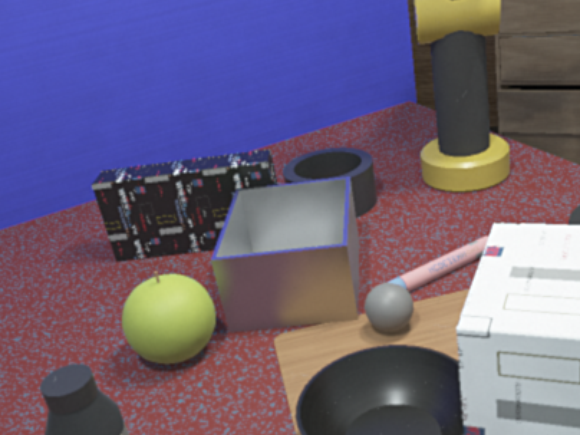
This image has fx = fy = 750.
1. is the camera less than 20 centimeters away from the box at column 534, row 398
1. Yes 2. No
2
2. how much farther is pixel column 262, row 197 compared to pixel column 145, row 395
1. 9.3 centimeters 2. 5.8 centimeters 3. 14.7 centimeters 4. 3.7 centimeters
3
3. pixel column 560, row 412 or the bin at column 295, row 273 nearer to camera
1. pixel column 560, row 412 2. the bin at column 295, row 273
1
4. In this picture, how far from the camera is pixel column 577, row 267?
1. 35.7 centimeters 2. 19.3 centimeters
1
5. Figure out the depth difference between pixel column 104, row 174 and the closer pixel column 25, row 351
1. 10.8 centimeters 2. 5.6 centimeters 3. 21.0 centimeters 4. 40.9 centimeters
1
